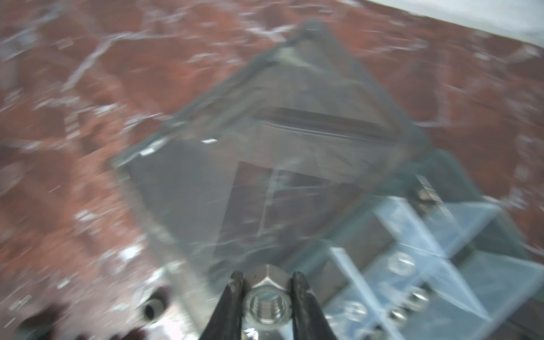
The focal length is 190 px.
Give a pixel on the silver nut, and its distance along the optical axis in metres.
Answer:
(267, 303), 0.091 metres

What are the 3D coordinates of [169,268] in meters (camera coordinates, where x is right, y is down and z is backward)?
(-0.110, 0.104, -0.220)

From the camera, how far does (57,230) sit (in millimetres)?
219

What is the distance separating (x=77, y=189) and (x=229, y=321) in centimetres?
26.4

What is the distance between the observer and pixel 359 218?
0.230 meters

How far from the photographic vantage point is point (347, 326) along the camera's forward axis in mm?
215

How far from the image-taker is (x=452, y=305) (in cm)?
19.8

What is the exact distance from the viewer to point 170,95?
0.785ft

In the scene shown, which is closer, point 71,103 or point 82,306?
point 82,306

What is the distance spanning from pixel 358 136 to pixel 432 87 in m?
0.121

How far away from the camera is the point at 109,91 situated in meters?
0.237

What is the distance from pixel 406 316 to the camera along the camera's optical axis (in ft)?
0.706

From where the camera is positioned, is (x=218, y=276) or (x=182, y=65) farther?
(x=182, y=65)

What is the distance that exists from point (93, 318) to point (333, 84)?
0.379 metres

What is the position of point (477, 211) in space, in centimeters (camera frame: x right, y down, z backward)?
(20.3, 3.6, -18.3)

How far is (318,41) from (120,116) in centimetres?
26.4

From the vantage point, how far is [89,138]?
0.231 meters
